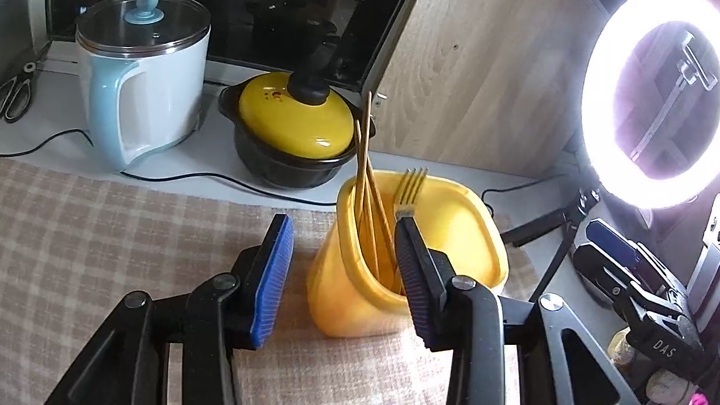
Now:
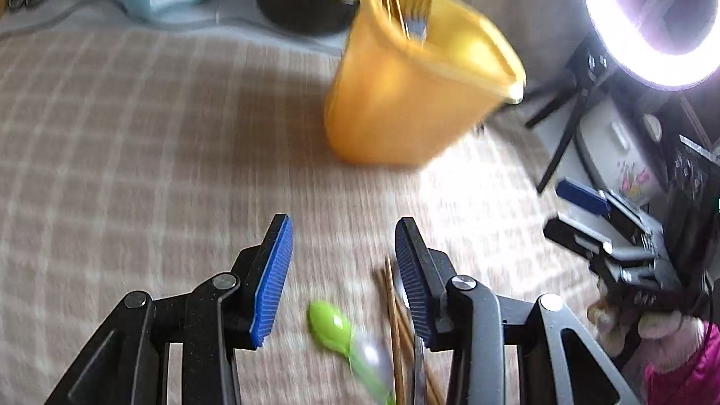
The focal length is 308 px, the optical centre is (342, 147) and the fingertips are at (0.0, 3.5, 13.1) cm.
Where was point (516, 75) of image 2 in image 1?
[499, 264]
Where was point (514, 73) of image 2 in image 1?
[499, 262]
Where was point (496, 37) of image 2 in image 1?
[482, 211]
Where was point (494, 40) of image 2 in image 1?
[480, 213]
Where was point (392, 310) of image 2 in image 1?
out of view
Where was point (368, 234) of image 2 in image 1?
[350, 399]
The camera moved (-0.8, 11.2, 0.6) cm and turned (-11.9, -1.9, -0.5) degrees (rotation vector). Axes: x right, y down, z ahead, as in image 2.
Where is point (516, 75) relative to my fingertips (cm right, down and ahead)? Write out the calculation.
Same point in image 1: (499, 264)
Lens distortion: too large to triangulate
Depth ~ 22.2 cm
Right of the camera ~ 14.6 cm
Down from the camera ~ -6.0 cm
Offset = (right, down, depth) - fingertips = (14.6, -6.0, 22.2) - (0.0, 3.5, 13.1) = (14.6, -9.5, 9.1) cm
Between the fingers? no
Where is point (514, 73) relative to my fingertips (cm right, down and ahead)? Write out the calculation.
Same point in image 1: (499, 262)
Lens distortion: too large to triangulate
Depth ~ 22.6 cm
Right of the camera ~ 14.6 cm
Down from the camera ~ -6.2 cm
Offset = (right, down, depth) - fingertips = (14.6, -6.2, 22.6) - (0.0, 3.5, 13.1) = (14.6, -9.7, 9.5) cm
Between the fingers? no
